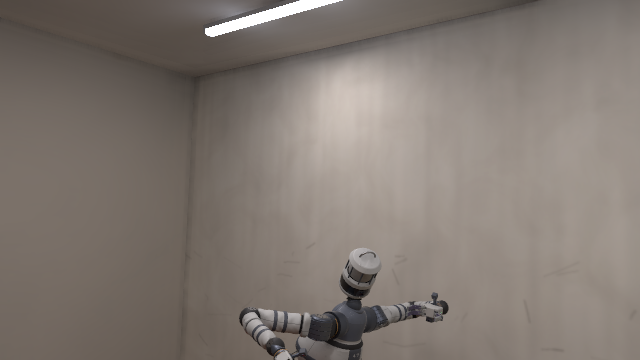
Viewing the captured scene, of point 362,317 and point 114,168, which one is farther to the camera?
point 114,168

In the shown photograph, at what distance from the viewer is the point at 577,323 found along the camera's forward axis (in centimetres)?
286.6

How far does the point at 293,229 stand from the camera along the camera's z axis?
4.05 m

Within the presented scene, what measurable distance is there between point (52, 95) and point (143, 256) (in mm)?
1354

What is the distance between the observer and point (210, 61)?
4.44 meters

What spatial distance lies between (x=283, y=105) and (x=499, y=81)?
1622mm

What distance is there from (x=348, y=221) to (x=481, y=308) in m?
1.02

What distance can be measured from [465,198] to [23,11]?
114.51 inches

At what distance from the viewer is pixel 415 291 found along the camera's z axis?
342.7 centimetres

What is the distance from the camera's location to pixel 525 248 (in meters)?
3.06

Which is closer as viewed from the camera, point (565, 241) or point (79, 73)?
point (565, 241)

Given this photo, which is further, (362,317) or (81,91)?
(81,91)

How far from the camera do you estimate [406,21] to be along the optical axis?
3511 millimetres

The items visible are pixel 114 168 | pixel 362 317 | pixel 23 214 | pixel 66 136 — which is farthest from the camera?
pixel 114 168

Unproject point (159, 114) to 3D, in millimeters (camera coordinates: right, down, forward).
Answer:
(-1283, -524, 4585)

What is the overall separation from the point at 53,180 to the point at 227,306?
154.2 cm

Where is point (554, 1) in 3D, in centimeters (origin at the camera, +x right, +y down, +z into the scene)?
(126.5, -96.3, 309.4)

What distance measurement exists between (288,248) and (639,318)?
7.240ft

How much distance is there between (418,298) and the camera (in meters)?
3.41

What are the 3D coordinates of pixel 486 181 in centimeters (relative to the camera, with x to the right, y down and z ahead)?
(93.7, 0.8, 322.7)

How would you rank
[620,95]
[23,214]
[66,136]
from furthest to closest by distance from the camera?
[66,136]
[23,214]
[620,95]

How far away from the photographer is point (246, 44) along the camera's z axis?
401.9cm

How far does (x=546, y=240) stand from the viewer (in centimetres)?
299.7
